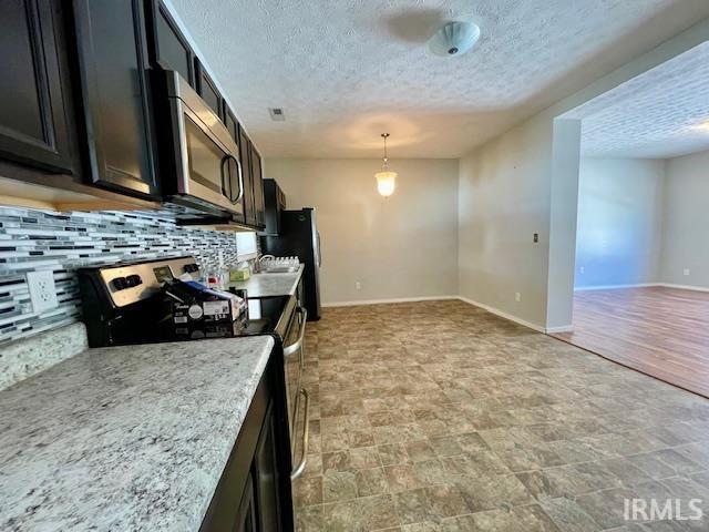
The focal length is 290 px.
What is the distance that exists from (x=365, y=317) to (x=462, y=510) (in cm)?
302

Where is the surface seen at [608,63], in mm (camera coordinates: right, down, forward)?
(2014, -1602, 2316)

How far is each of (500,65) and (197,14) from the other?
215cm

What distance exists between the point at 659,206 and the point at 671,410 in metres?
6.09

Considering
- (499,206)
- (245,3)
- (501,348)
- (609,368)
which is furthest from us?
(499,206)

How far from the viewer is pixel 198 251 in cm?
205

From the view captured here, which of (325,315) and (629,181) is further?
(629,181)

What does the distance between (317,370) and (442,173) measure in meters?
4.08

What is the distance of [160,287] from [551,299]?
12.0 feet

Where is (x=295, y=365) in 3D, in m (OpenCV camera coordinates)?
(-0.29, 0.49, 1.45)

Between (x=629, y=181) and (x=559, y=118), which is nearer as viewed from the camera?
(x=559, y=118)

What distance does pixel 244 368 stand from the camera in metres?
0.77

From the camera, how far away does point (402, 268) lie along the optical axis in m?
5.18

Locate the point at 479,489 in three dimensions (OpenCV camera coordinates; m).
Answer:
(0.58, 1.03, 1.35)

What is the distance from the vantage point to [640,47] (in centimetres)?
211

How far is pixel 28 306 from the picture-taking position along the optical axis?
0.79 m

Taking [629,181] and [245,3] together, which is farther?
[629,181]

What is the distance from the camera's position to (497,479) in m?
1.40

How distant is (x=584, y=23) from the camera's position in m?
1.85

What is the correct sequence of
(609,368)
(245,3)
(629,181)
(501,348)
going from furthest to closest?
(629,181)
(501,348)
(609,368)
(245,3)

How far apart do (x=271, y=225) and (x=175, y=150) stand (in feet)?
8.88

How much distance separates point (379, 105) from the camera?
9.70ft

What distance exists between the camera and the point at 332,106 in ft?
9.69
